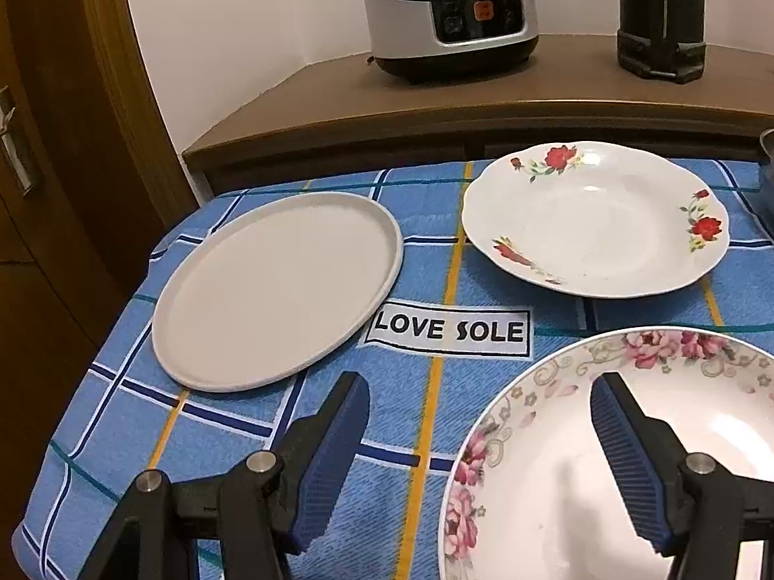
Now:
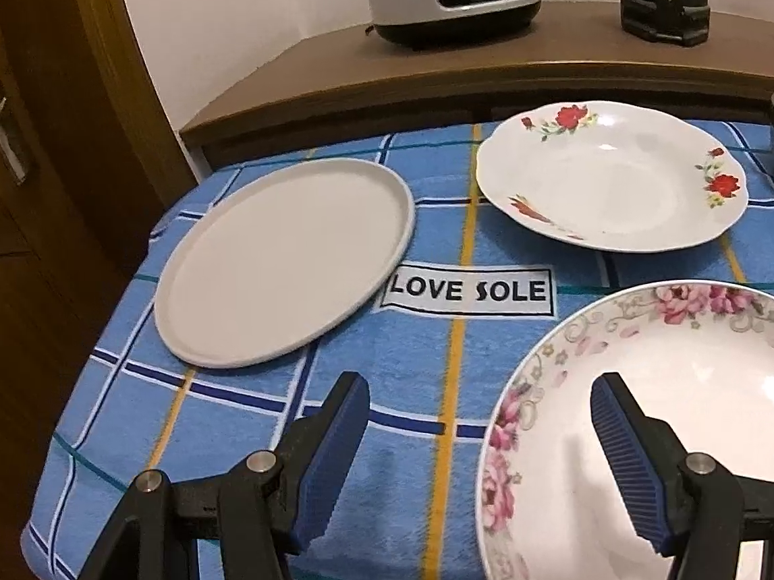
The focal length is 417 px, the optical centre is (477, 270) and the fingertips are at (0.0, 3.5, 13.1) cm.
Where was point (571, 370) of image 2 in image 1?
[539, 411]
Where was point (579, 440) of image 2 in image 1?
[547, 476]
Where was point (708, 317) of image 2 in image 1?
[679, 362]
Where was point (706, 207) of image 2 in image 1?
[687, 250]
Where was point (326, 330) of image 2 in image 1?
[313, 362]
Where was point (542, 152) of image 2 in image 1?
[529, 193]
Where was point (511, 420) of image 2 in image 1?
[478, 457]
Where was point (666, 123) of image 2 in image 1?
[653, 164]
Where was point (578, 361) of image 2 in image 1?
[547, 402]
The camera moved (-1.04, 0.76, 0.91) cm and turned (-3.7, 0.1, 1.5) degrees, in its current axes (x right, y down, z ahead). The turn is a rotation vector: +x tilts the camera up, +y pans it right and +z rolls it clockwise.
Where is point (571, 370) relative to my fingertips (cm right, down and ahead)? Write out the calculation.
Same point in image 1: (539, 411)
Lens distortion: small
With the camera's turn undone = (539, 411) rotated by (3.7, -0.1, -1.5) degrees = (540, 380)
Disparity in x = 540 − 571 = -31 px
Pixels from centre = 540 − 477 = 63 px
Depth = (focal length × move right − pixels from centre × move ahead) / disparity = (417 × (-1.04) − 63 × 0.91) / (-31) = (-433.68 − 57.33) / (-31) = -491.01 / (-31) = 15.8 cm
Right of the camera ≈ 3.7 cm
Down from the camera ≈ 3.9 cm
Offset = (right, down, depth) − fingertips = (3.7, 3.9, 15.8) − (0.0, 3.5, 13.1) = (3.7, 0.4, 2.7) cm
If I closed now, would that point be between the fingertips? no
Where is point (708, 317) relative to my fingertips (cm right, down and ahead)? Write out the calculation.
Same point in image 1: (679, 362)
Lens distortion: too large to triangulate
Depth ≈ 16.8 cm
Right of the camera ≈ 10.5 cm
Down from the camera ≈ 2.1 cm
Offset = (right, down, depth) − fingertips = (10.5, 2.1, 16.8) − (0.0, 3.5, 13.1) = (10.5, -1.4, 3.7) cm
If I closed now, would that point be between the fingertips? no
